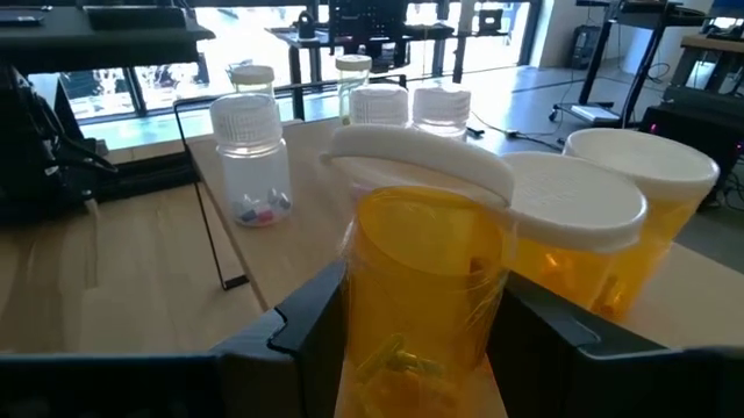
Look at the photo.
Pushing the white cap located at 577,203 to the bottle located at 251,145 moves it, in depth from the camera, farther
To bring the white cap located at 577,203 to the horizontal middle of the image, push it to the left.
The bottle is placed, relative to the white cap located at 577,203, to the left in this shot.
